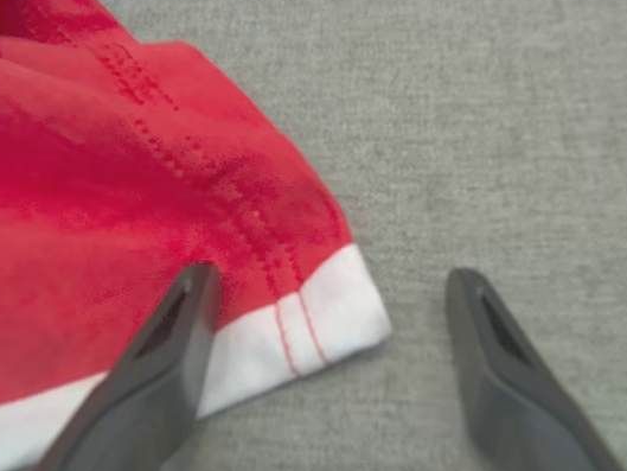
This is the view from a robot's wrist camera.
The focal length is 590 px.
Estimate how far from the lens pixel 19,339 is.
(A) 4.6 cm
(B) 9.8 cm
(B)
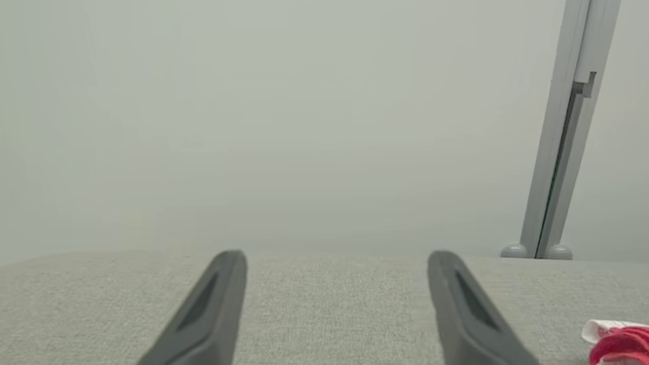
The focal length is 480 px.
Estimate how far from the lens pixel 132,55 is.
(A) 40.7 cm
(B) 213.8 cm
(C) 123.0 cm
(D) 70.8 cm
(D)
